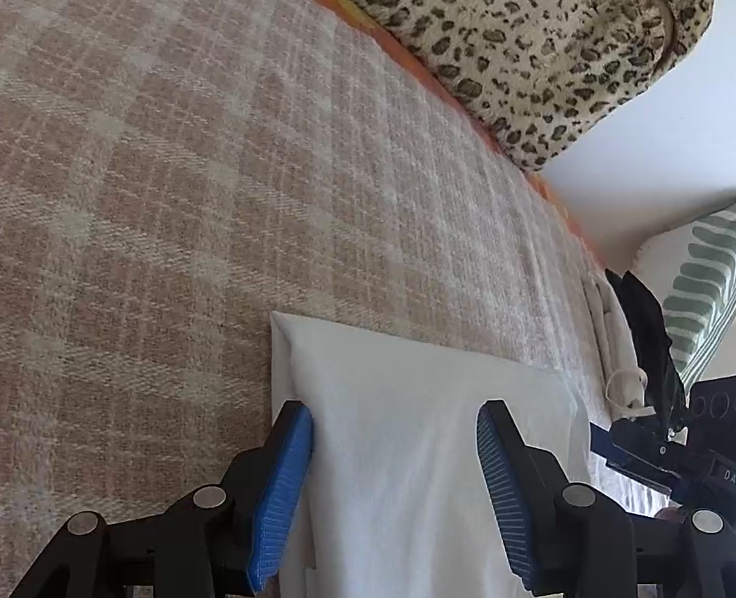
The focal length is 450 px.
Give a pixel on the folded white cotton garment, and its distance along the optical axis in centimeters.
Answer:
(427, 511), 13.6 centimeters

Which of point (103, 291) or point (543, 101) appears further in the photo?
point (543, 101)

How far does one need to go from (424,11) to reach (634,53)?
25.5 cm

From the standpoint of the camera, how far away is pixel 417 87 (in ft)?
1.057

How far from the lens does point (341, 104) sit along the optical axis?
230mm

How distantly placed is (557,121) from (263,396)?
1.479ft

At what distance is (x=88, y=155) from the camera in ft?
0.373

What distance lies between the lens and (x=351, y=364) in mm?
142

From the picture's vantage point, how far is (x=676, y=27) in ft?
1.110

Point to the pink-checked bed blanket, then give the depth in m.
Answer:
(43, 178), 0.101 m

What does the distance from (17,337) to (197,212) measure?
0.242 feet

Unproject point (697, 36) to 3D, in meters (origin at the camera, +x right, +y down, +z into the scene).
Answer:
(0.381, -0.311, 0.345)

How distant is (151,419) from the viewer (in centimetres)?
10.8

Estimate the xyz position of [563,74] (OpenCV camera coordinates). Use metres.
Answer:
(0.206, -0.242, 0.400)

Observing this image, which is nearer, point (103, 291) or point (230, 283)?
point (103, 291)

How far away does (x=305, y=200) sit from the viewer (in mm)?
183

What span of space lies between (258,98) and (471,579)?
0.218 m

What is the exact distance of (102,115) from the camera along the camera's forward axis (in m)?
0.120

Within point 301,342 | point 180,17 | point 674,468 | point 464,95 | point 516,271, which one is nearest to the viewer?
point 301,342
